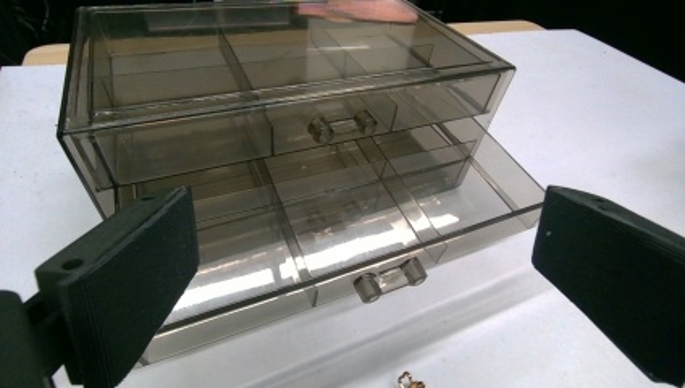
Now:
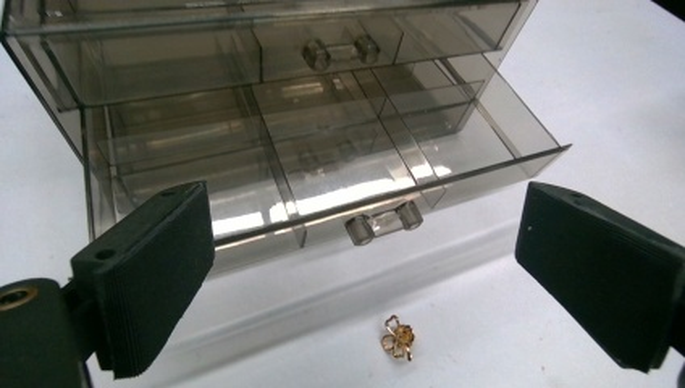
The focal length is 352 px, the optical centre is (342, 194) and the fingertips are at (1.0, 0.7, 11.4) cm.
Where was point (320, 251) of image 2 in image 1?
[331, 309]
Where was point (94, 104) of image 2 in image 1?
[126, 183]
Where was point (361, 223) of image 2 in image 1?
[368, 281]
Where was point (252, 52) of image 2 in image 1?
[265, 131]
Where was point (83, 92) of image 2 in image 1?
[117, 174]
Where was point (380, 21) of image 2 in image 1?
[377, 98]
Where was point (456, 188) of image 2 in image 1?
[457, 242]
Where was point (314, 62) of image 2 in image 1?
[319, 136]
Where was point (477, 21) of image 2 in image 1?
[466, 90]
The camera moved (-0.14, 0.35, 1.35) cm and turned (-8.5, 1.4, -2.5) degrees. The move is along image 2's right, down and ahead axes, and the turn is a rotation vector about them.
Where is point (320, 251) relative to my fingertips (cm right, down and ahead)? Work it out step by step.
In image 1: (331, 309)
Lens distortion: small
Corrected for the turn = (331, 309) rotated by (8.5, -1.4, 2.5) degrees = (319, 253)
Disparity in y = 253 - 251 = 2 px, too small to triangulate
Estimated depth ~ 19.6 cm
Right of the camera = (x - centre x) * depth / focal length = (320 - 342) * 19.6 / 352 = -1.2 cm
Down from the camera = (y - centre y) * depth / focal length = (251 - 194) * 19.6 / 352 = 3.2 cm
Offset = (right, down, depth) - fingertips = (-1.2, 3.2, 19.6) - (1.0, 0.7, 11.4) = (-2.2, 2.5, 8.2) cm
Would the fingertips close on that exact spot? no
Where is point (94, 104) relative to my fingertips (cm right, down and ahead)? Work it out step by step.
In image 1: (126, 183)
Lens distortion: small
Corrected for the turn = (126, 183) rotated by (8.5, -1.4, 2.5) degrees = (112, 119)
Disparity in x = 112 - 94 = 18 px
Pixels from centre = 112 - 342 = -230 px
Depth = (focal length * move right - pixels from centre * move ahead) / disparity = (352 * (-0.14) - (-230) * 1.35) / 18 = (-49.28 - (-310.5)) / 18 = 261.22 / 18 = 14.5 cm
Right of the camera = (x - centre x) * depth / focal length = (94 - 342) * 14.5 / 352 = -10.2 cm
Down from the camera = (y - centre y) * depth / focal length = (104 - 194) * 14.5 / 352 = -3.7 cm
Offset = (right, down, depth) - fingertips = (-10.2, -3.7, 14.5) - (1.0, 0.7, 11.4) = (-11.2, -4.4, 3.1) cm
Would the fingertips close on that exact spot? no
